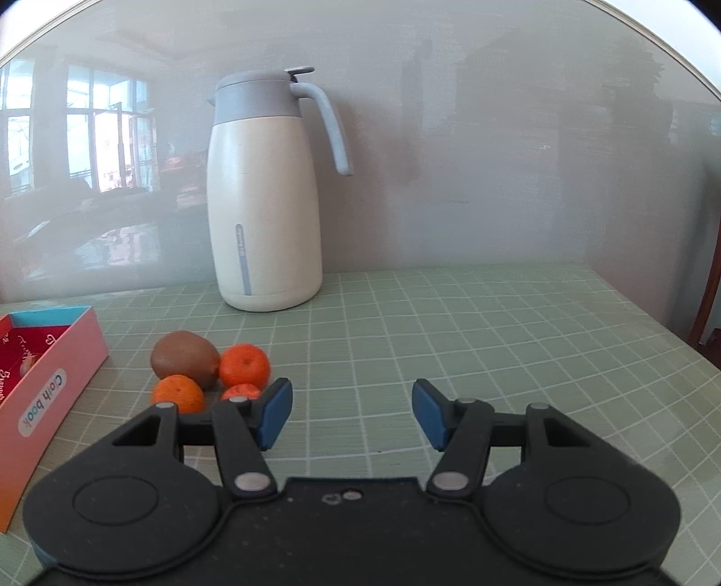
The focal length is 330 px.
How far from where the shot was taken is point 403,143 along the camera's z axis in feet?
1.370

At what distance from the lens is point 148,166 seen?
0.397 meters

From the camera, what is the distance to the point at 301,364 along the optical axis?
0.912 feet

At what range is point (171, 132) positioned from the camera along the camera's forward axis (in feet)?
1.252

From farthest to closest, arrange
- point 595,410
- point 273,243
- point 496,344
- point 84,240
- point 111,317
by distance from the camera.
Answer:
point 84,240 → point 111,317 → point 273,243 → point 496,344 → point 595,410

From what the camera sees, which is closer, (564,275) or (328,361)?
(328,361)

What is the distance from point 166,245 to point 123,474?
1.587ft

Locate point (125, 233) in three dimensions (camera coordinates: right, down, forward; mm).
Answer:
(-361, -116, 435)

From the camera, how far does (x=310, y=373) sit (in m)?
0.268

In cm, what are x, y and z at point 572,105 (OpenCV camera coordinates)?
(36.1, -33.0, 39.0)

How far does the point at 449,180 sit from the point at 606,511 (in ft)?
1.532

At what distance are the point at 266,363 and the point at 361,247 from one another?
0.279 m

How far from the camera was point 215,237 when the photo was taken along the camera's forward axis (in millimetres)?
341

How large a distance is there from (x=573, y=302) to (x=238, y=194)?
0.417m

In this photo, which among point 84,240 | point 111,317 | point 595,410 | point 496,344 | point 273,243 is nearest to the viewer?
point 595,410

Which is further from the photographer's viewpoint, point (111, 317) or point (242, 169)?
point (111, 317)

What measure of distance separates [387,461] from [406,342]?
5.32 inches

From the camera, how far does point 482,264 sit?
1.579 ft

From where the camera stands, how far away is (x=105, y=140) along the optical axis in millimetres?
367

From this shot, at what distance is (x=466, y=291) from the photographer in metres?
0.397

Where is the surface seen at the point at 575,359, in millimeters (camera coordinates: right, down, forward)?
(208, 50, 262)

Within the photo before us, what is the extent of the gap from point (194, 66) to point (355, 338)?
1.411 ft

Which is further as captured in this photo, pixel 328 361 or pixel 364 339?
pixel 364 339
